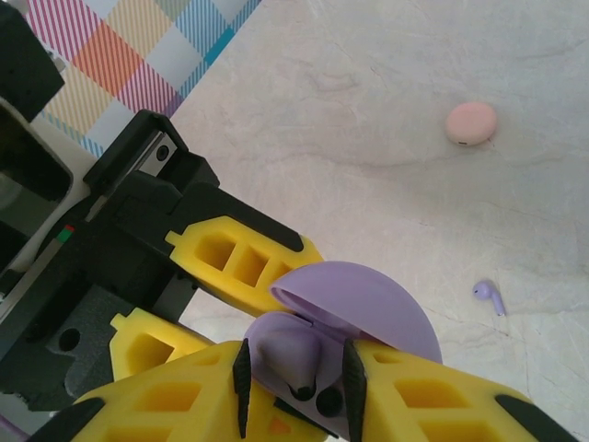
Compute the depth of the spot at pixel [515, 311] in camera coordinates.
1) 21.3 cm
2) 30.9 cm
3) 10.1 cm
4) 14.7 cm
2
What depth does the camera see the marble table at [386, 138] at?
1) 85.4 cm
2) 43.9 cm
2
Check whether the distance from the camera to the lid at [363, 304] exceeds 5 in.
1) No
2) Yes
1
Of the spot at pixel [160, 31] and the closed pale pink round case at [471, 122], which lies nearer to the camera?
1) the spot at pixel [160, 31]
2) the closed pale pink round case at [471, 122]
2
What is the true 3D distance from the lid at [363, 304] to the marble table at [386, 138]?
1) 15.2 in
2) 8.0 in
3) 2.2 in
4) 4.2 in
1
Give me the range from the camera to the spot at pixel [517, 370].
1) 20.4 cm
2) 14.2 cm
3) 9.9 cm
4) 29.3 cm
4
